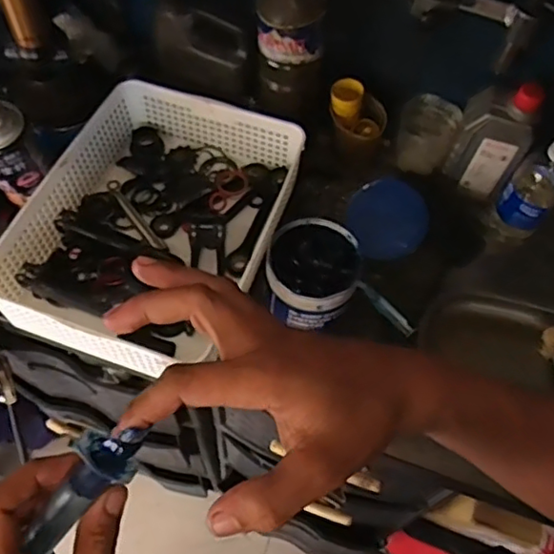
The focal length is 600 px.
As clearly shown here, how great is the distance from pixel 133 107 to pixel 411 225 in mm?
382

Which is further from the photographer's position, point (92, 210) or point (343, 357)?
point (92, 210)

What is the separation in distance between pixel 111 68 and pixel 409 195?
43.7 cm

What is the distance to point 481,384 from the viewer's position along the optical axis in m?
0.342

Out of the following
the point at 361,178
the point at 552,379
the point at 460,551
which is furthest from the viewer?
the point at 460,551

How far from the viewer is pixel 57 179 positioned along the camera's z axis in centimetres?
66.8

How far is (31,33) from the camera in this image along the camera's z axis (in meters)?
0.503

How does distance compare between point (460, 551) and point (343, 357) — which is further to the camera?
point (460, 551)

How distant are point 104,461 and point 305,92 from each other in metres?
0.528

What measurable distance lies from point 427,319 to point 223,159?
0.327 meters

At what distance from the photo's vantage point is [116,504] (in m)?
0.331

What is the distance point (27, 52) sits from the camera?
0.517 meters

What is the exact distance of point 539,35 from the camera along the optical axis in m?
0.608

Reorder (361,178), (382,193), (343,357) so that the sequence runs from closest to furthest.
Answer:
(343,357)
(382,193)
(361,178)

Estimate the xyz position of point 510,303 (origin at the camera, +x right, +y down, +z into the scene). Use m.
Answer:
(0.281, 0.032, 0.717)

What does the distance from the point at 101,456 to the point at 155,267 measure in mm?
105

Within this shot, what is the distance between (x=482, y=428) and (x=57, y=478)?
23.7cm

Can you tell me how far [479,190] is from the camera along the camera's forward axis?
0.762 metres

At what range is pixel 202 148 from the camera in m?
0.778

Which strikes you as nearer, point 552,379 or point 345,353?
point 345,353

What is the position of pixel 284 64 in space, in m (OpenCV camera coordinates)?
(0.008, -0.234, 0.660)

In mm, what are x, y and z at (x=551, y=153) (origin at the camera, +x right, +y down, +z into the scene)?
(301, -135, 651)

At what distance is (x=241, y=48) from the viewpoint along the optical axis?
2.249ft
